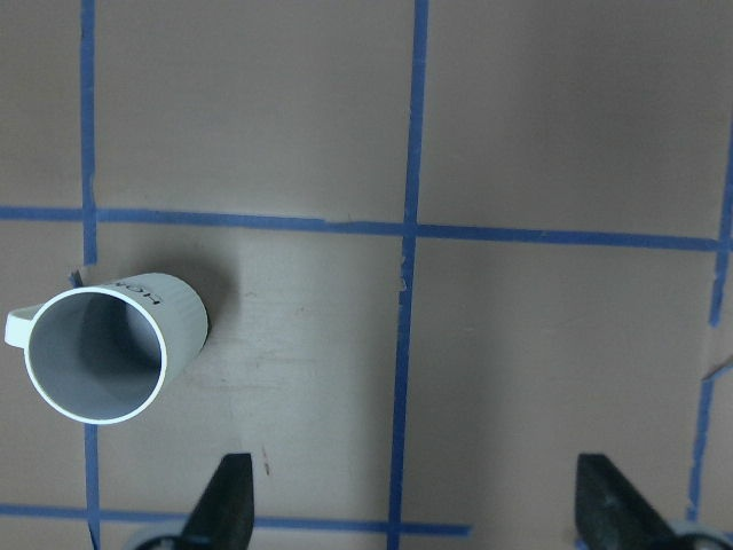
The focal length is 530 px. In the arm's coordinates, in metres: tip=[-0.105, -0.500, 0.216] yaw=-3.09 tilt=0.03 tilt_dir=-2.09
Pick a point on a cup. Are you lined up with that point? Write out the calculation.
Cup: pixel (110, 348)
Spot straight below the gripper: (383, 323)
Error right in the picture: about -0.204 m
Error up in the picture: about -0.013 m
Picture right, in the arm's axes = (cos(yaw), sin(yaw)) = (cos(-3.09), sin(-3.09)) = (-0.999, -0.052)
Picture up, in the arm's axes = (-sin(yaw), cos(yaw)) = (0.052, -0.999)
Move = error right * picture right + error up * picture up = -0.204 * (-0.999, -0.052) + (-0.013) * (0.052, -0.999) = (0.203, 0.024) m
New position = tip + move = (-0.105, -0.500) + (0.203, 0.024) = (0.098, -0.476) m
Length of the move = sqrt(0.203^2 + 0.024^2) = 0.204 m
Lined up (within 0.02 m)? 0.204 >= 0.02, so no
